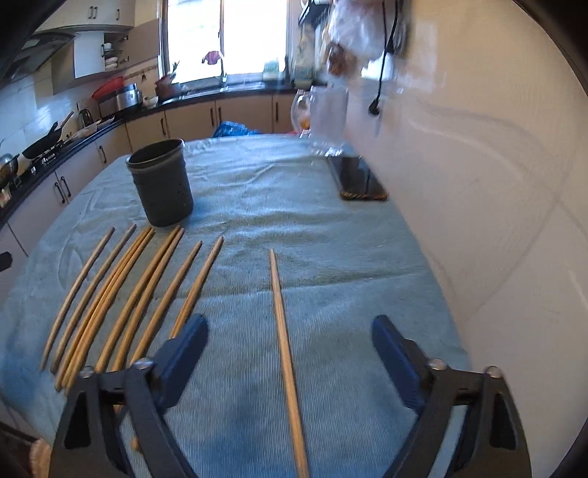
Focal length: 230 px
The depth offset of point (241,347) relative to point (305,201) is -15.1 cm.
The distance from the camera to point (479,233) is 26.6 cm.
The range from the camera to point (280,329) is 18.0 cm.
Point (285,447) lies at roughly 11.4 cm from the camera.
